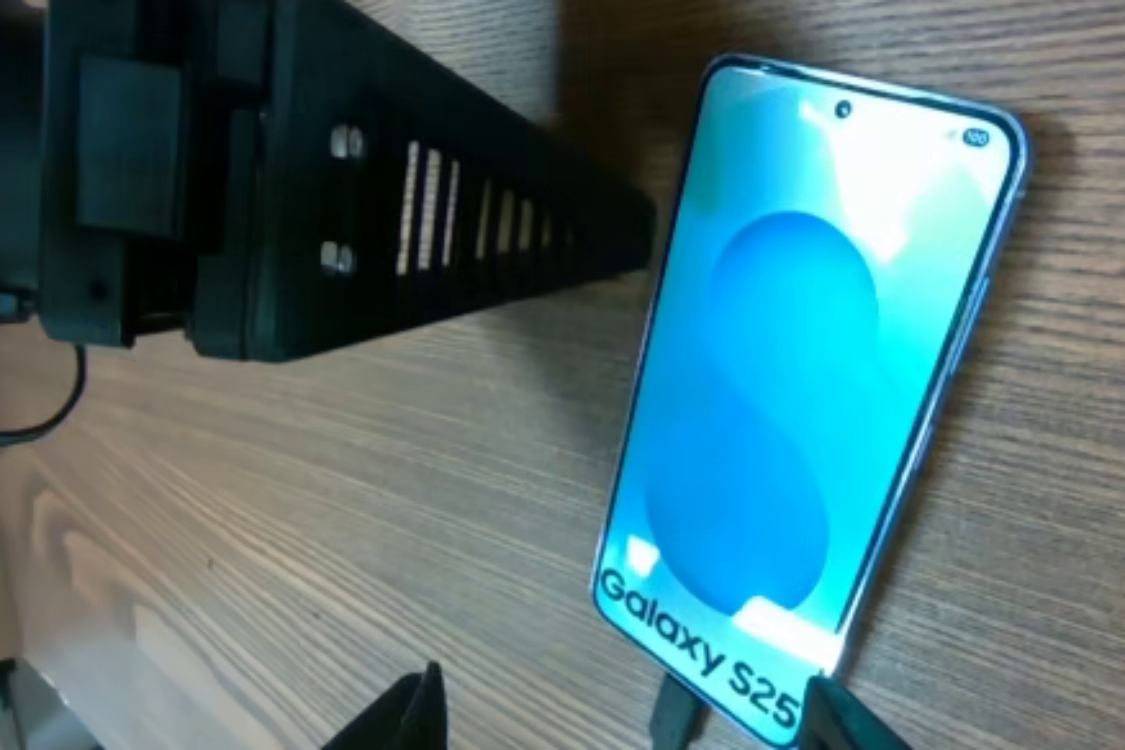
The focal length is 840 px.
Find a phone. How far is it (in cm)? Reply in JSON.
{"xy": [854, 175], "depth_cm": 15.9}
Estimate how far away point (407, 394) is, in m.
0.283
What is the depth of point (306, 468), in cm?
33.9
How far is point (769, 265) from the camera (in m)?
0.174
